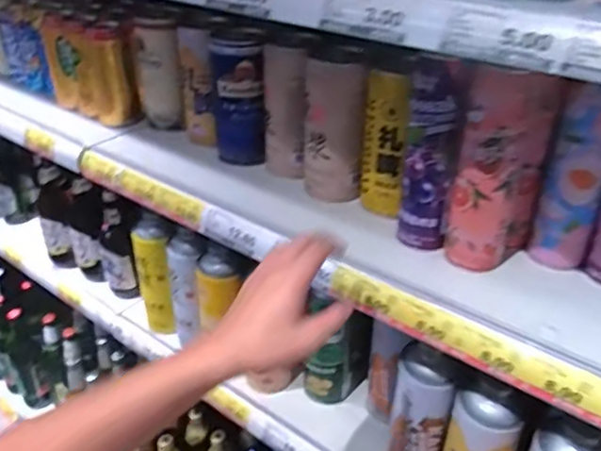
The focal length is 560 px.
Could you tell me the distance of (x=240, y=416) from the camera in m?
0.964

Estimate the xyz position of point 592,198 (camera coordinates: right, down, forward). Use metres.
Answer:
(0.316, -0.029, 0.612)

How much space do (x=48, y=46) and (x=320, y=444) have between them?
87.1cm

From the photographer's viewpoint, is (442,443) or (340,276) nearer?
(340,276)

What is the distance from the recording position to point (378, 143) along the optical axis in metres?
0.718

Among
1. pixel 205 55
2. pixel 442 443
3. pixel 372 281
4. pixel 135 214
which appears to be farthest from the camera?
pixel 135 214

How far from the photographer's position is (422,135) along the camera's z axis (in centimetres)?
62.5

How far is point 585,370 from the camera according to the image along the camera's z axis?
1.701 ft

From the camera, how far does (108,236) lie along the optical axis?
1143 millimetres

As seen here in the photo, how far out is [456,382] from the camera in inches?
27.10

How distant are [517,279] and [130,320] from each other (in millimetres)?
792

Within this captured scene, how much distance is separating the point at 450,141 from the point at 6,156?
3.851 feet

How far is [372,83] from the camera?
0.696 metres

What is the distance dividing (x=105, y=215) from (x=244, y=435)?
52.7 centimetres

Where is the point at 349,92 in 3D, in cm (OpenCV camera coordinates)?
(6.4, -17.0, 72.7)

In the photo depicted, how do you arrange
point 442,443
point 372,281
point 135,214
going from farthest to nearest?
point 135,214, point 442,443, point 372,281

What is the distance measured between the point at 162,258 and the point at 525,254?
61.9 cm

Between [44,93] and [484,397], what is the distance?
1043 mm

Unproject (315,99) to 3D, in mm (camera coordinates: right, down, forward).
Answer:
(19, -167, 749)

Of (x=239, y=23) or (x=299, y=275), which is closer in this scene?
(x=299, y=275)

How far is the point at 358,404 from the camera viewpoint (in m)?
0.963

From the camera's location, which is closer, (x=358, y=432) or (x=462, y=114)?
(x=462, y=114)

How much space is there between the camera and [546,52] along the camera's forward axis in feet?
1.377
